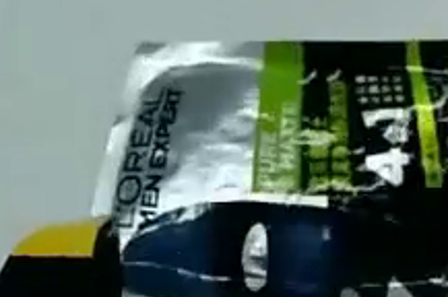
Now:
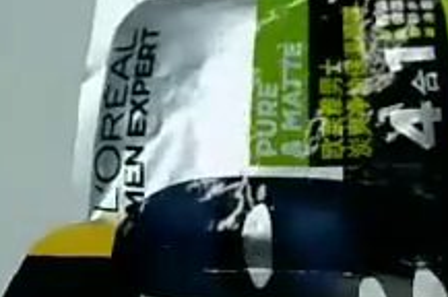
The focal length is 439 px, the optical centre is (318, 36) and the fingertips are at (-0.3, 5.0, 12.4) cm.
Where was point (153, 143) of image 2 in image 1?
[171, 174]
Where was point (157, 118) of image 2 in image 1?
[176, 155]
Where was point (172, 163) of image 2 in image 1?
[185, 191]
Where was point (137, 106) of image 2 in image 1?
[159, 145]
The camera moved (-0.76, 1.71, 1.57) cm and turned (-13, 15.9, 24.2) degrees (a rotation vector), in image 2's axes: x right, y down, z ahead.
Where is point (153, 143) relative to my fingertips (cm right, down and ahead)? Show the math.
Match in image 1: (171, 174)
Lens distortion: too large to triangulate
Depth by eye ≈ 13.3 cm
Right of the camera ≈ -5.4 cm
Down from the camera ≈ 3.5 cm
Offset = (right, down, depth) - fingertips = (-5.4, 3.5, 13.3) - (-0.3, 5.0, 12.4) = (-5.1, -1.5, 0.9) cm
Is that point where the fingertips would close? no
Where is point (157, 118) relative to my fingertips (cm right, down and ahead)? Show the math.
Match in image 1: (176, 155)
Lens distortion: too large to triangulate
Depth by eye ≈ 13.7 cm
Right of the camera ≈ -5.3 cm
Down from the camera ≈ 2.7 cm
Offset = (right, down, depth) - fingertips = (-5.3, 2.7, 13.7) - (-0.3, 5.0, 12.4) = (-5.0, -2.3, 1.3) cm
Is that point where the fingertips would close? no
